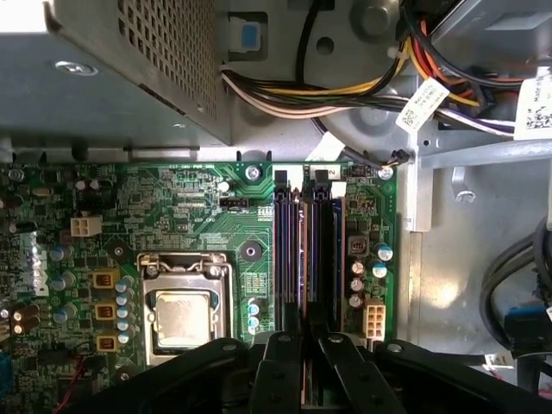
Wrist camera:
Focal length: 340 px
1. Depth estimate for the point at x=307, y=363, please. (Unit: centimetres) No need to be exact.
Estimated at 13 centimetres.
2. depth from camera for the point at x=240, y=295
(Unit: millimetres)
194 millimetres.
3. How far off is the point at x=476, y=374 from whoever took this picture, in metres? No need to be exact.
Depth: 0.09 metres.
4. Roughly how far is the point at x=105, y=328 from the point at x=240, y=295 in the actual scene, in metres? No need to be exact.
Straight line: 0.08 metres.
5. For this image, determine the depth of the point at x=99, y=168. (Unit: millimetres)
188 millimetres or so.
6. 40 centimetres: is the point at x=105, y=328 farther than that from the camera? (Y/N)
N
